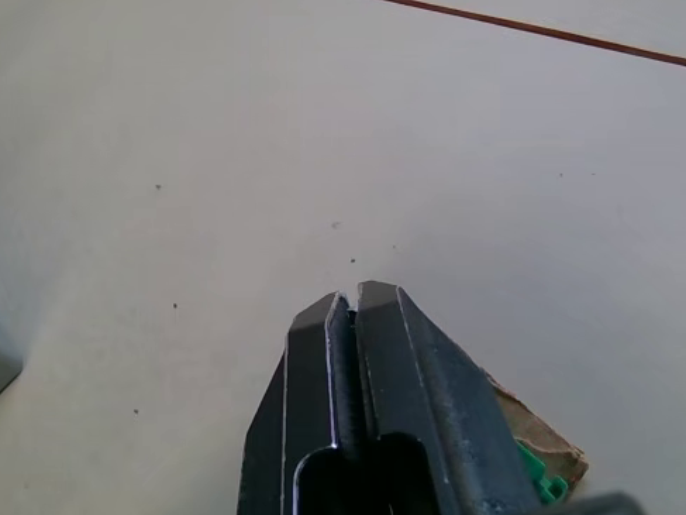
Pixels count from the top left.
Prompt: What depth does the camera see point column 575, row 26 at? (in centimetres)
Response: 15.5 cm

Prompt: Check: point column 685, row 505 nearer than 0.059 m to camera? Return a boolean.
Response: false

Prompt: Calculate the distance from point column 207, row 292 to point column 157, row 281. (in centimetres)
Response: 1.8 cm

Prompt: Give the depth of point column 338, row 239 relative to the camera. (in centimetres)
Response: 13.3 cm

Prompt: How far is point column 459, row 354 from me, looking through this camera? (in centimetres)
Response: 7.2 cm

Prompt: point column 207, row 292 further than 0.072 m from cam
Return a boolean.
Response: true

